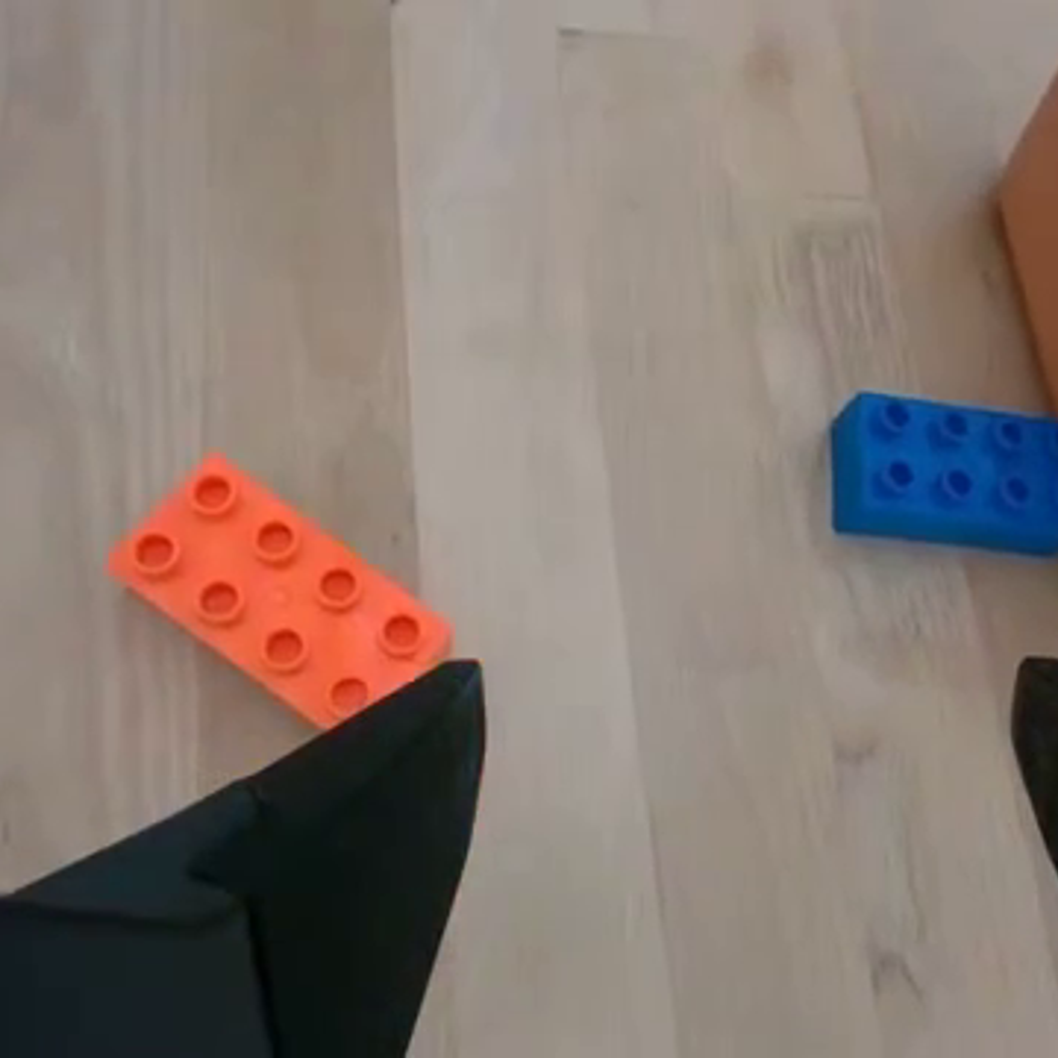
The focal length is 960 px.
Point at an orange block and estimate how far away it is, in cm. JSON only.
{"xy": [283, 589], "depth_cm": 18.9}
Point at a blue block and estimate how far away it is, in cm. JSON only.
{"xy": [959, 480], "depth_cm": 23.5}
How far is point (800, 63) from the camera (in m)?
0.295
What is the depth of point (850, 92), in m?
0.296
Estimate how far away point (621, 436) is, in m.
0.239
